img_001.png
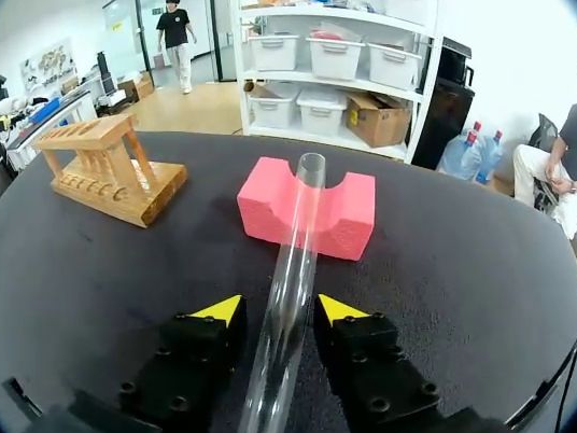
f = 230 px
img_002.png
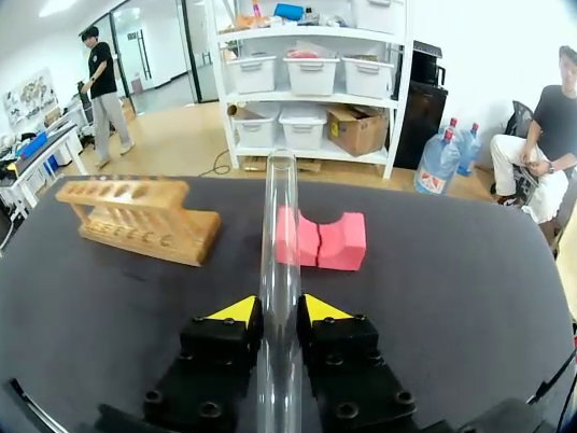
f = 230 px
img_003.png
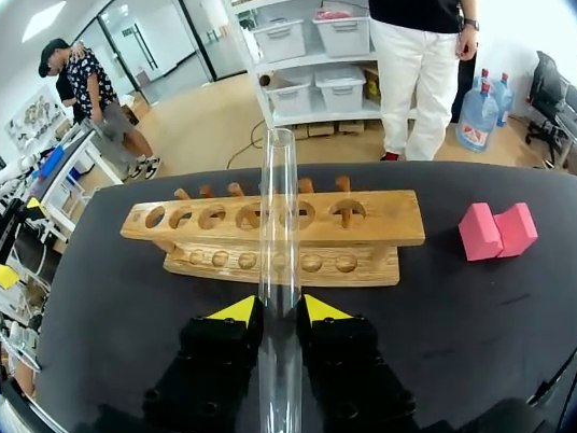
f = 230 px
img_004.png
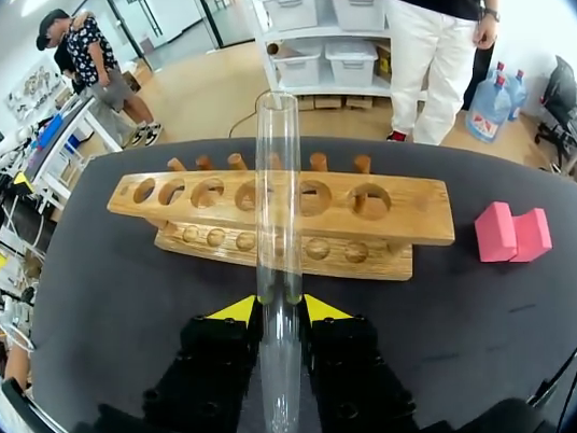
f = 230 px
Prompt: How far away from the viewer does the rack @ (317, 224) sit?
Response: 10.4cm

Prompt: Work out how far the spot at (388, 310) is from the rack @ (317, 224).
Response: 10.6cm

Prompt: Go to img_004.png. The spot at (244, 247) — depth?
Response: 18.6cm

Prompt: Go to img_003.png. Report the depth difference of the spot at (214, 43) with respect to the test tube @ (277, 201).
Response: 237.6cm

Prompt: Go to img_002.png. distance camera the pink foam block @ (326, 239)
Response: 21.8cm

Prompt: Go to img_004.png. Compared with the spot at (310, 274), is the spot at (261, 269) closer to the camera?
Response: yep

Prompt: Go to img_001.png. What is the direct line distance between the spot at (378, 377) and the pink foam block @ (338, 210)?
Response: 9.0cm

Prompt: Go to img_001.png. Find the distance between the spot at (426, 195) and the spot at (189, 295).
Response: 21.5cm

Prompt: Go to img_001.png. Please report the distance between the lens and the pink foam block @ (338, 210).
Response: 12.6cm

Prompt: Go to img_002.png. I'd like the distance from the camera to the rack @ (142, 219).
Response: 24.4cm

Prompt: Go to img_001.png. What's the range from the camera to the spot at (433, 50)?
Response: 77.1cm

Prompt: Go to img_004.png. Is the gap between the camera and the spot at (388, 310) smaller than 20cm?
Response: yep

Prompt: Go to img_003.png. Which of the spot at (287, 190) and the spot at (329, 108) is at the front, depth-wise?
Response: the spot at (287, 190)

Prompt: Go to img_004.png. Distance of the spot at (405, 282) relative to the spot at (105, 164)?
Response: 51.3cm

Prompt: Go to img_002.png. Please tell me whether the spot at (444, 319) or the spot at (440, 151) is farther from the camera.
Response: the spot at (440, 151)

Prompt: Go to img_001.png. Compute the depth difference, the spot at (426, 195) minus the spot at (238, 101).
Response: -213.7cm

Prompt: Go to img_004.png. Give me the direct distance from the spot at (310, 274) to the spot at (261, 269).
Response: 8.7cm

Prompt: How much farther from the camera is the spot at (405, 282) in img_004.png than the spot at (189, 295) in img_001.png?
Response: 3.4cm

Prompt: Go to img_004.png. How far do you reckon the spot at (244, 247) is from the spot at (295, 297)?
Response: 9.6cm

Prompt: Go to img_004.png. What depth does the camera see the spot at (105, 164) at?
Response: 33.4cm

